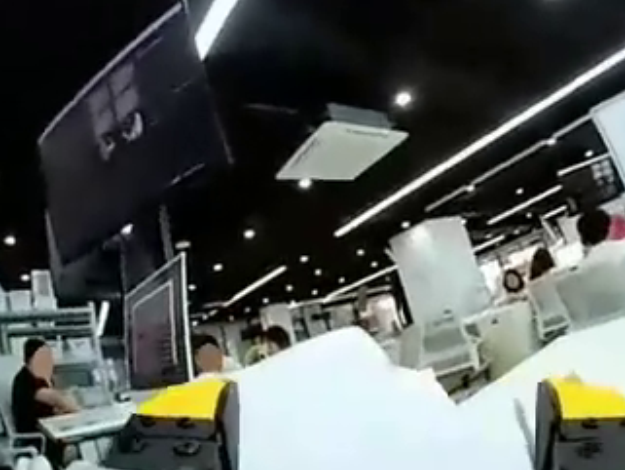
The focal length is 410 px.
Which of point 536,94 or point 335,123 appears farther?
point 536,94

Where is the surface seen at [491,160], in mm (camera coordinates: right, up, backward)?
(2297, 948, -4877)

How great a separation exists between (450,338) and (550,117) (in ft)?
9.821

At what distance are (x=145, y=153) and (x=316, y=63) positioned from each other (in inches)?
100.30

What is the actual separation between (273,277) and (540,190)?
376.6 centimetres

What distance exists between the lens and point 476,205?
520.9cm

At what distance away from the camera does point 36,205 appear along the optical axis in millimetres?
3544

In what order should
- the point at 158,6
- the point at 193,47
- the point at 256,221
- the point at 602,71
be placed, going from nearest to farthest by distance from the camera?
the point at 193,47
the point at 158,6
the point at 602,71
the point at 256,221

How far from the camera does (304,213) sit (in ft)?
17.182

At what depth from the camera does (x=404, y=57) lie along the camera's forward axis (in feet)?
10.057

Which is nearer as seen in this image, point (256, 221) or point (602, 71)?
point (602, 71)

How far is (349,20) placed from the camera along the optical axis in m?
2.620

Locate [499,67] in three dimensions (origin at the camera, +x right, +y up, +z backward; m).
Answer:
(1.702, 1.561, -3.298)

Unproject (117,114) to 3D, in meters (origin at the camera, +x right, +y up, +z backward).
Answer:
(-0.418, 0.239, -0.768)

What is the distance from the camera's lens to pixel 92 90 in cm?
80.1

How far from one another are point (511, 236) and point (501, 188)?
2.245ft

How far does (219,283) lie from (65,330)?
2.290 metres

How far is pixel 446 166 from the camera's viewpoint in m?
4.656

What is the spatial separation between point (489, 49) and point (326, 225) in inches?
124.49

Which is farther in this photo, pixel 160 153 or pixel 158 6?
pixel 158 6

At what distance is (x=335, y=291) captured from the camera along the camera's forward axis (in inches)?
219.77

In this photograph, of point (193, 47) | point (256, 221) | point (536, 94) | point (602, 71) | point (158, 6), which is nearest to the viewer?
point (193, 47)

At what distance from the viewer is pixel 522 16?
8.805 feet
